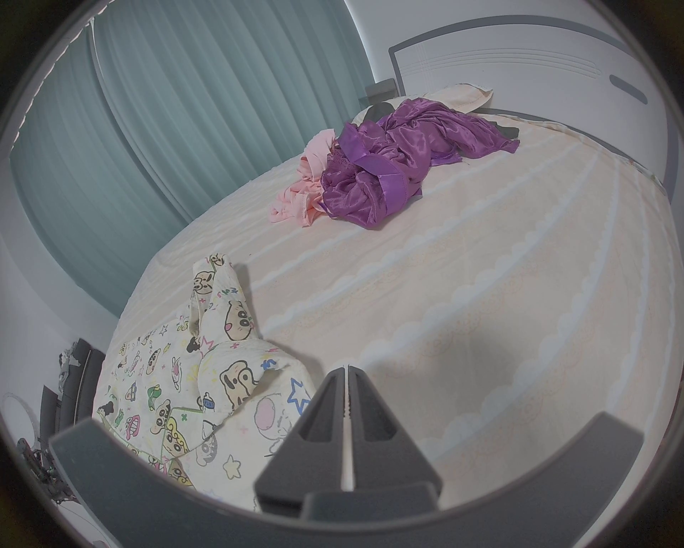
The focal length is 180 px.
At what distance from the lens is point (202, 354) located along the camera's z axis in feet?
0.53

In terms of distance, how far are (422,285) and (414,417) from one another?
106 millimetres

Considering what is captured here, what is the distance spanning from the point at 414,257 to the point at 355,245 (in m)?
0.07

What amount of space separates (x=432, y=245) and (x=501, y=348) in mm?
117

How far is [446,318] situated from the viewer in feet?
0.43

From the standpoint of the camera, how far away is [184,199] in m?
1.05

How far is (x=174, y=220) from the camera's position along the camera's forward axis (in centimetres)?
109.3

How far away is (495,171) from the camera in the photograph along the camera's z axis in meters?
0.23

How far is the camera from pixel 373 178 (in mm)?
217

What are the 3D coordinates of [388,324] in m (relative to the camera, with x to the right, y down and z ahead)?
(0.039, 0.041, 0.145)

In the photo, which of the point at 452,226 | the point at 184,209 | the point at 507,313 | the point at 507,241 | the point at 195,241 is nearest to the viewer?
the point at 507,313

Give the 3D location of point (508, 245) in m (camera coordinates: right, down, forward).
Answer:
(0.168, -0.029, 0.144)

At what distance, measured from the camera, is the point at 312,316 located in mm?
176

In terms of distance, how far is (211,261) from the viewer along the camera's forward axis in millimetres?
259

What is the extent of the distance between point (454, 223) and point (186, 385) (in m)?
0.37

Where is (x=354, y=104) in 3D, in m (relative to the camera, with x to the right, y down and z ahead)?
(0.103, -1.349, 1.140)

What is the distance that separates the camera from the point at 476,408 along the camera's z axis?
85mm

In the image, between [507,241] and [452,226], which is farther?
[452,226]

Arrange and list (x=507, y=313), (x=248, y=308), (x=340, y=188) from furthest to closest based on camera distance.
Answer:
(x=340, y=188), (x=248, y=308), (x=507, y=313)

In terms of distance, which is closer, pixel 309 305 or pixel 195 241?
pixel 309 305

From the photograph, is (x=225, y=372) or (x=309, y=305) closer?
(x=225, y=372)

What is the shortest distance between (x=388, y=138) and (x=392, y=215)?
0.18 m

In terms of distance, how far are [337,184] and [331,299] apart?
0.598 ft
